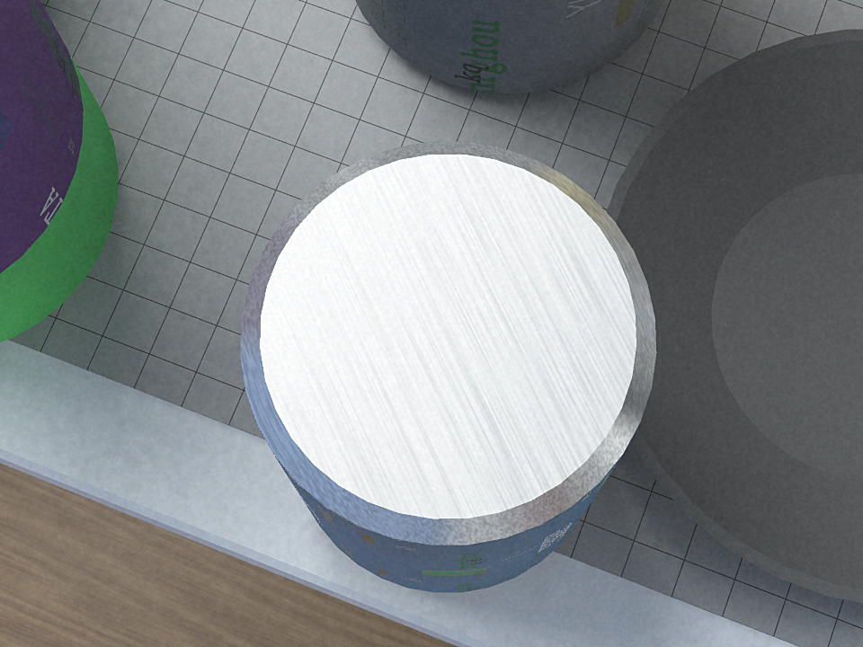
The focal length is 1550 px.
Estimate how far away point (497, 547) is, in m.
0.28
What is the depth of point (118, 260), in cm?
39.1
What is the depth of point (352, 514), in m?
0.27
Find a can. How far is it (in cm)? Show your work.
Position in the image: (448, 359)
Opposite edges: (282, 468), (629, 244)
Apparent span = √((629 − 282)² + (468 − 244)²) = 413 px
True span ≈ 7.3 cm
Distance from the camera = focal length × true span ÷ apparent span = 1550 × 7.3 ÷ 413 = 27.4 cm
